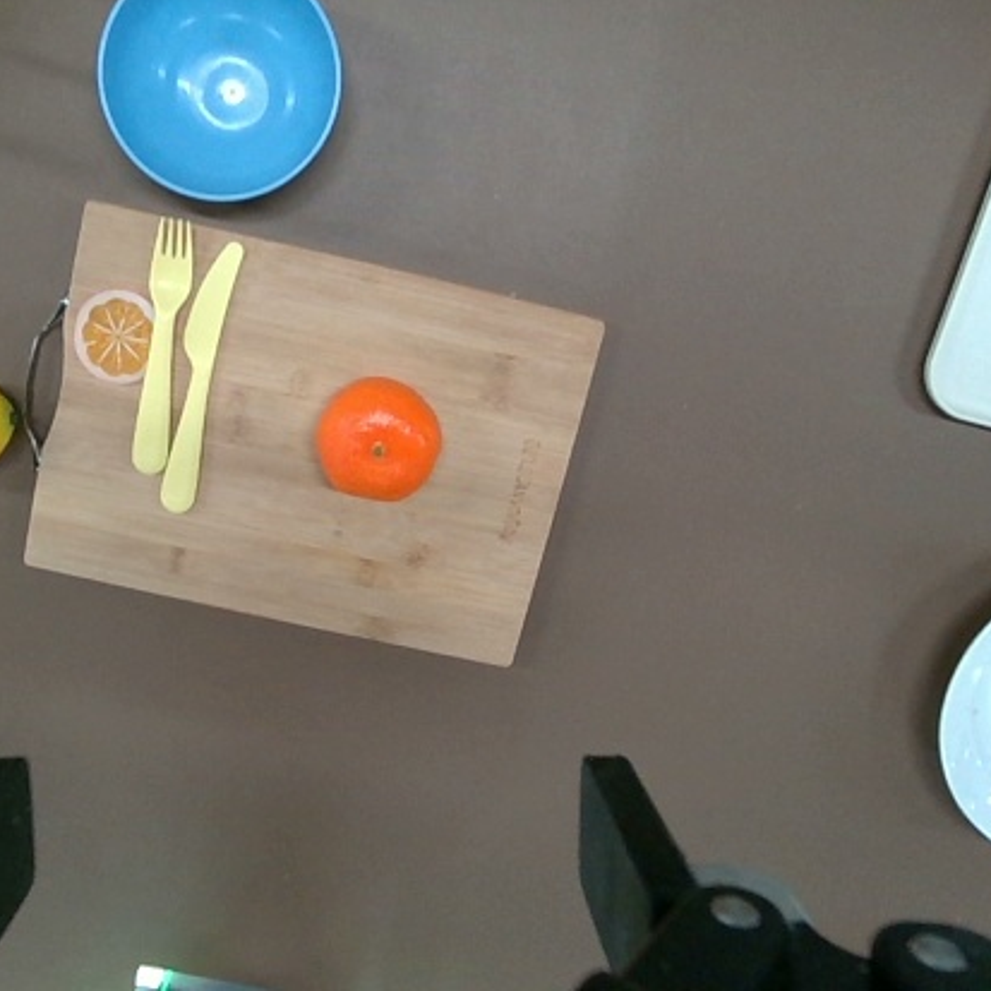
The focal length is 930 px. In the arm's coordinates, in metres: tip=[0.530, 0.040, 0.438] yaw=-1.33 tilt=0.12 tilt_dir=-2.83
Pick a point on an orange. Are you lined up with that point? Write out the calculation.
Orange: pixel (377, 428)
Going straight down, the gripper lands at: (343, 394)
Gap right in the picture ≈ 0.019 m
Gap up in the picture ≈ -0.017 m
Picture right, in the arm's axes = (cos(yaw), sin(yaw)) = (cos(-1.33), sin(-1.33)) = (0.238, -0.971)
Picture up, in the arm's axes = (-sin(yaw), cos(yaw)) = (0.971, 0.238)
Move = gap right × picture right + gap up × picture up = 0.019 × (0.238, -0.971) + (-0.017) × (0.971, 0.238) = (-0.012, -0.022) m
Goal = tip + move = (0.530, 0.040) + (-0.012, -0.022) = (0.518, 0.018) m
Length of the move = √((-0.012)² + (-0.022)²) = 0.025 m
Lined up (within 0.02 m)? 0.025 ≥ 0.02, so no
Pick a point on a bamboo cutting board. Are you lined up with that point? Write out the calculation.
Bamboo cutting board: pixel (433, 572)
Going straight down, the gripper lands at: (343, 394)
Gap right in the picture ≈ 0.054 m
Gap up in the picture ≈ -0.125 m
Picture right, in the arm's axes = (cos(yaw), sin(yaw)) = (cos(-1.33), sin(-1.33)) = (0.238, -0.971)
Picture up, in the arm's axes = (-sin(yaw), cos(yaw)) = (0.971, 0.238)
Move = gap right × picture right + gap up × picture up = 0.054 × (0.238, -0.971) + (-0.125) × (0.971, 0.238) = (-0.109, -0.082) m
Goal = tip + move = (0.530, 0.040) + (-0.109, -0.082) = (0.421, -0.042) m
Length of the move = √((-0.109)² + (-0.082)²) = 0.136 m
Lined up (within 0.02 m)? 0.136 ≥ 0.02, so no
